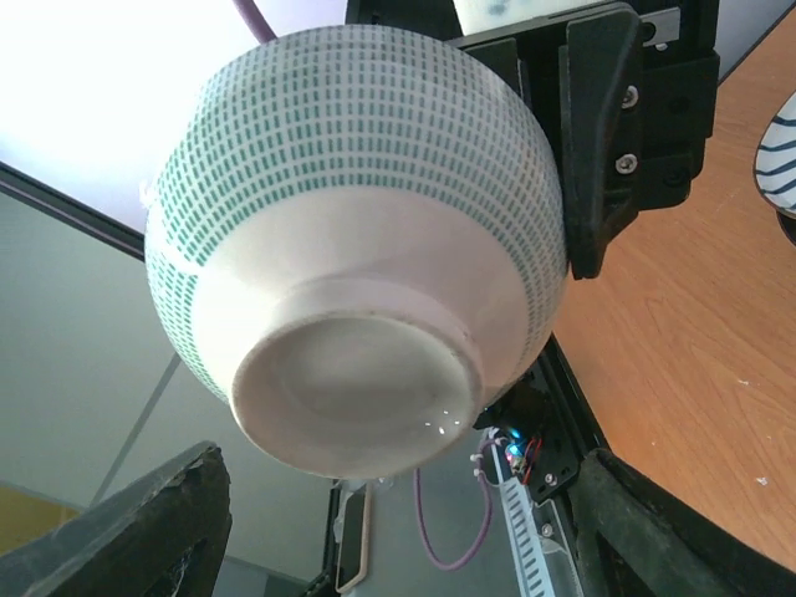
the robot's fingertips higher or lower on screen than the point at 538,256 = lower
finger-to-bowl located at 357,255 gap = 41 millimetres
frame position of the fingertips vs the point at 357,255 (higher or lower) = lower
